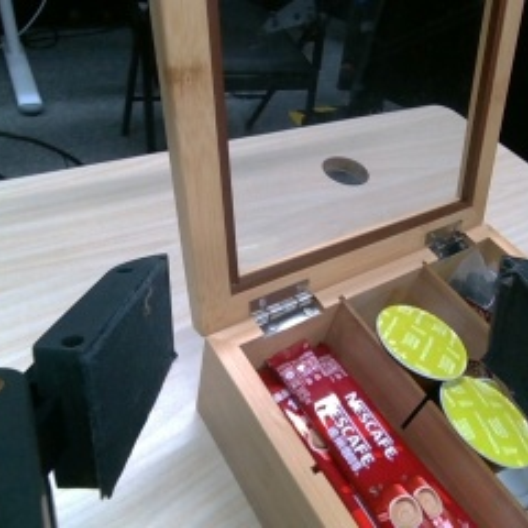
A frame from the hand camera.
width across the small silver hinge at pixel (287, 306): 19 millimetres
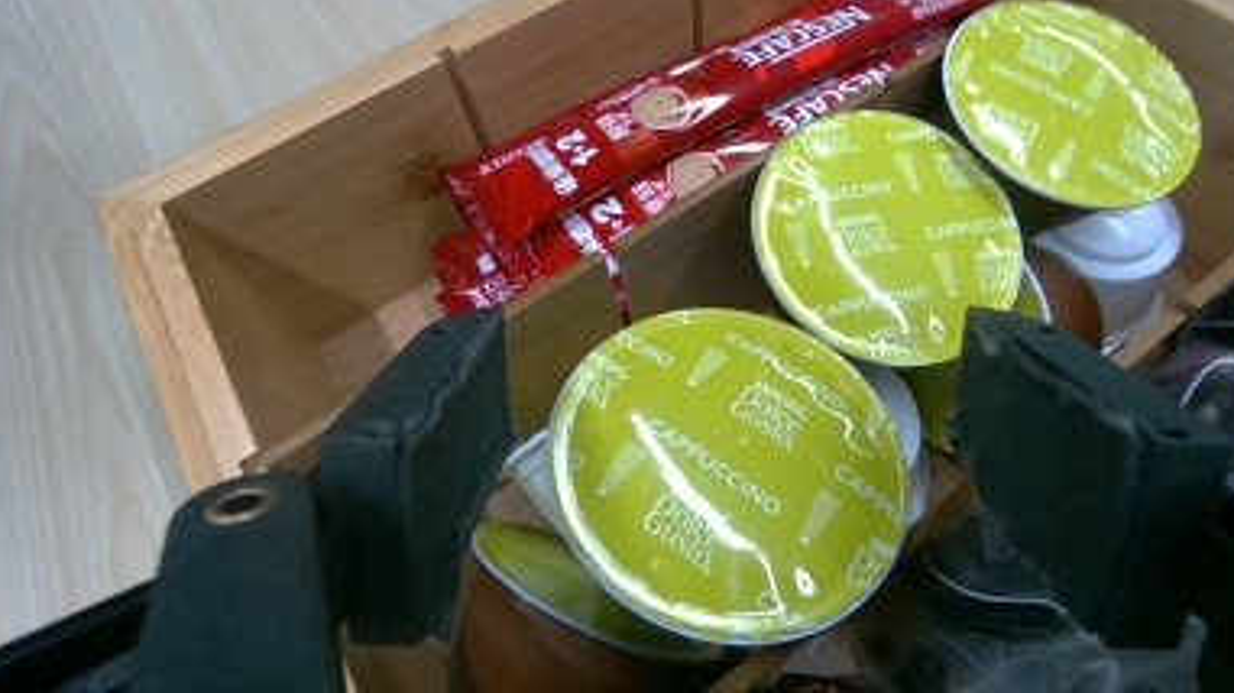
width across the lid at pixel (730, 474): 44 millimetres
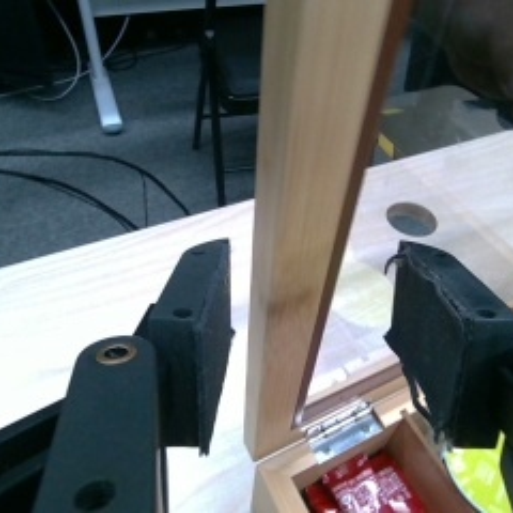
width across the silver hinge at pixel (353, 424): 16 millimetres
